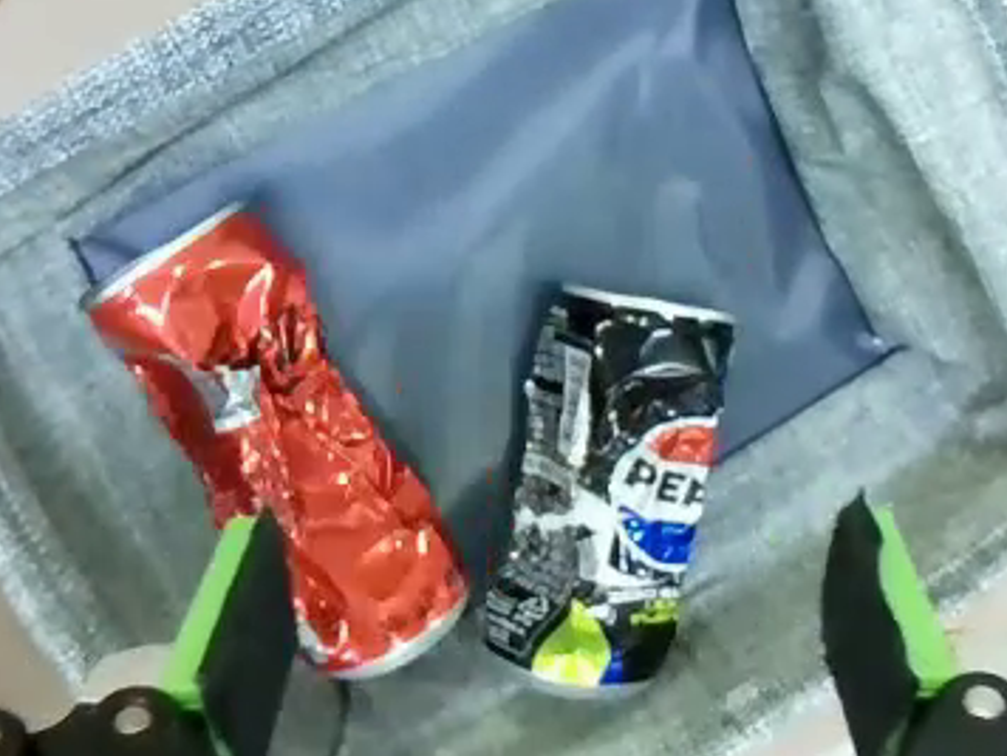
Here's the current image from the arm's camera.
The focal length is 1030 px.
From the image, the width of the dark crushed can at 615,482 is estimated at 2.1 in.
The direct distance between the red soda can at 275,443 and the dark crushed can at 615,482 works out to 3.6 in.
